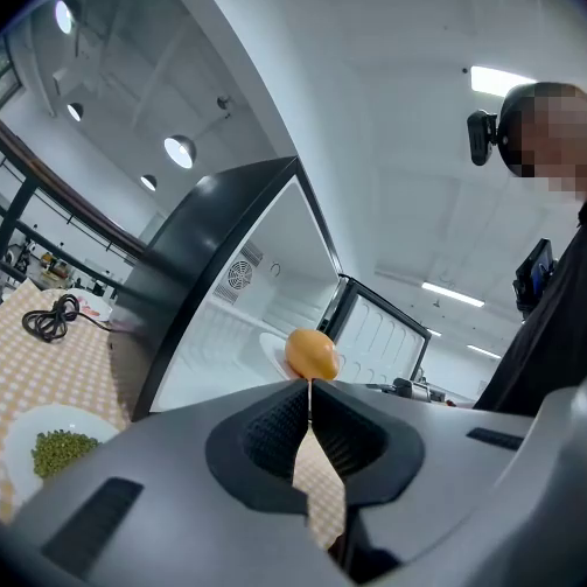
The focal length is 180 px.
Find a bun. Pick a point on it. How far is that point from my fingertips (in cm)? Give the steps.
Where the fingertips would meet: pixel (319, 371), depth: about 11.0 cm
Bun: pixel (313, 354), depth: about 23.7 cm
Ahead = object depth - fingertip depth = 23.7 - 11.0 = 12.7 cm
Right of the fingertips: about 0.0 cm
Down from the fingertips: about 3.5 cm
Total distance = sqrt(ahead^2 + right^2 + down^2) = sqrt(12.7^2 + 0.0^2 + 3.5^2) = 13.2 cm
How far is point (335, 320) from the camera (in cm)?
53.8
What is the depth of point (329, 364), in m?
0.240
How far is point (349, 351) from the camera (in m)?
0.542
